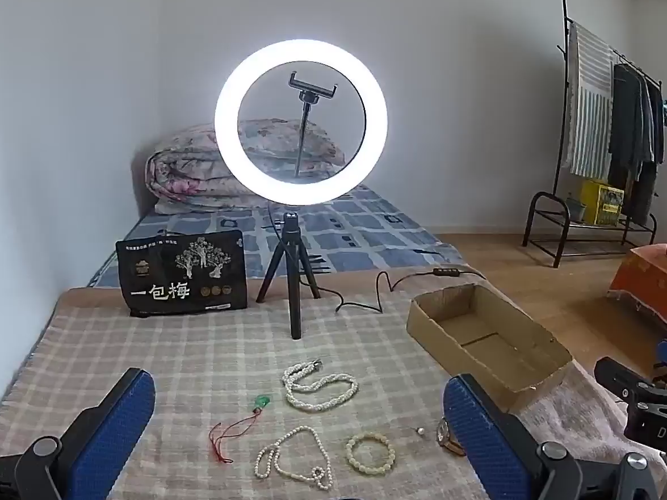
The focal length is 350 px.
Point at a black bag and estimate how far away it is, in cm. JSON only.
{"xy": [170, 273], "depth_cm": 59.9}
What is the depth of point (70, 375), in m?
0.45
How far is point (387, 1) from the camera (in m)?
1.37
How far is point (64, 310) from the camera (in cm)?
59.9
